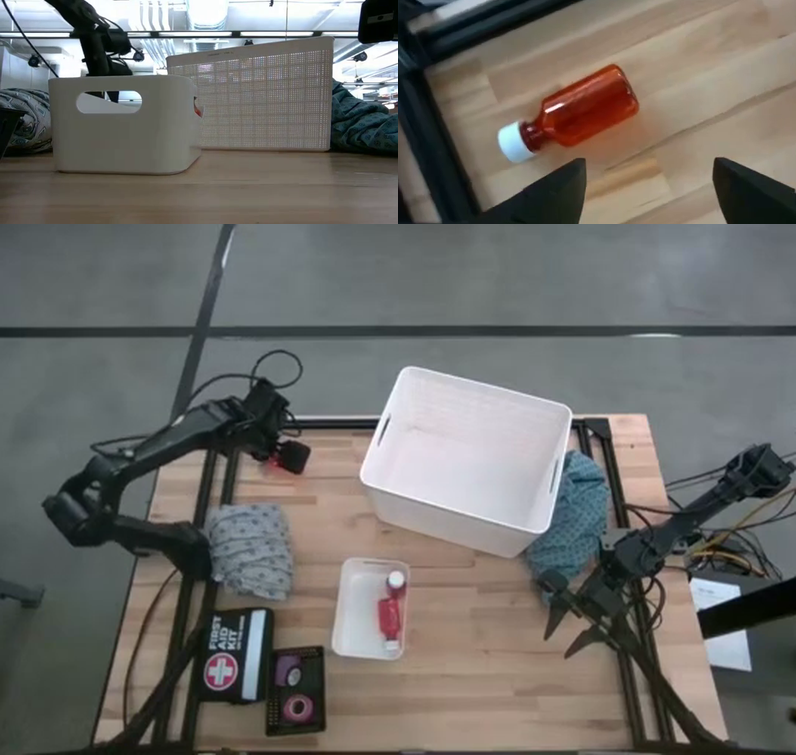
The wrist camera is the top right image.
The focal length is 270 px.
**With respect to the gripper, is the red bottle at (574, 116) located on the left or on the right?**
Left.

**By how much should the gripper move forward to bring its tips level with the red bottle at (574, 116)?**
~9.1 cm.

